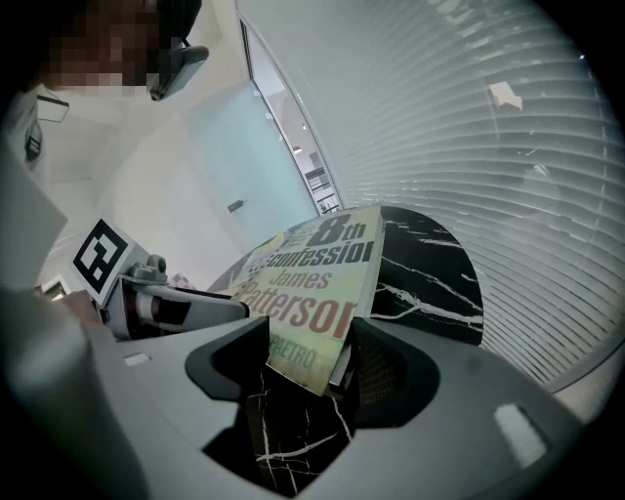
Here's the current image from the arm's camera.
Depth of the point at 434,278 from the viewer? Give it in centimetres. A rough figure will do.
17
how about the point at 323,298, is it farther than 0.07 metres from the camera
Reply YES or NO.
YES
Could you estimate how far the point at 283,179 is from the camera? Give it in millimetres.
1581
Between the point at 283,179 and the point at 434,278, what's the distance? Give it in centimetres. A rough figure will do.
171
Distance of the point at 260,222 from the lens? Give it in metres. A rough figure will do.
1.68
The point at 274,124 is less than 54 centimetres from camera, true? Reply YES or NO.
NO
